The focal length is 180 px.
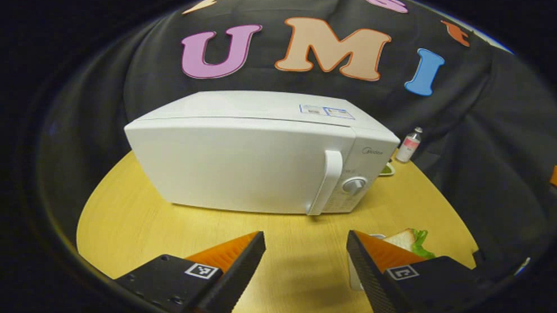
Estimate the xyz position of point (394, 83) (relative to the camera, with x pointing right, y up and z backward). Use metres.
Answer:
(0.393, 0.307, -0.487)

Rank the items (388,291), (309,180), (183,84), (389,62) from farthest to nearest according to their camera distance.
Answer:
(183,84) > (389,62) > (309,180) > (388,291)

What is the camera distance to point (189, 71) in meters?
0.542

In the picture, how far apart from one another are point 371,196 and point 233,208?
1.128ft

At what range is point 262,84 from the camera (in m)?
0.573

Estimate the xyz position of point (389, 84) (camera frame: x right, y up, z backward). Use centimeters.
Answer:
(37.1, 30.2, -49.4)

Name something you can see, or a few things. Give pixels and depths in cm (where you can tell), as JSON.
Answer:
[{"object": "white box-shaped microwave oven", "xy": [249, 161], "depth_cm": 25.2}, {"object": "round white dial", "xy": [354, 185], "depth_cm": 27.6}, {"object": "light wooden bench", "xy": [131, 218]}]

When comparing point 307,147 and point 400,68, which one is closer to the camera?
point 307,147

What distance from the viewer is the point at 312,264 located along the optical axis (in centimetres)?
25.8

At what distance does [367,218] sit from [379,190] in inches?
4.99

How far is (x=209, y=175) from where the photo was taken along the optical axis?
276mm

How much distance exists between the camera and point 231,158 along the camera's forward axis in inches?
9.85

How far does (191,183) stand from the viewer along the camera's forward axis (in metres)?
0.292

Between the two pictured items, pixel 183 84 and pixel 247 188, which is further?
pixel 183 84

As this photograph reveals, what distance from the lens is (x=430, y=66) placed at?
0.394 meters

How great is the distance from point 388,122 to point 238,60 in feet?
2.000

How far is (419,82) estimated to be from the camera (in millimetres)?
453

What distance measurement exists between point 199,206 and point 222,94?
0.282 metres
